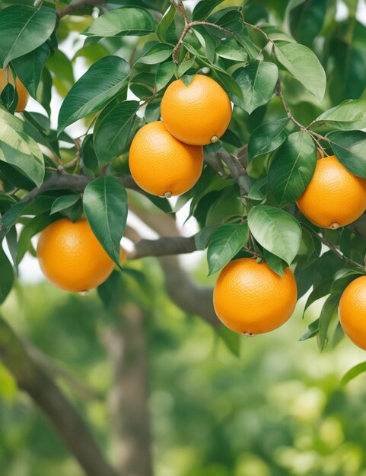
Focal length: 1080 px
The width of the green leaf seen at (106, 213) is 1.4 in.
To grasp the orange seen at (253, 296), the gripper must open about 2.9 in.
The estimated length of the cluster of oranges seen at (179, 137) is 4.5 in.
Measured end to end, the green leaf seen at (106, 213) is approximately 3.1 in.
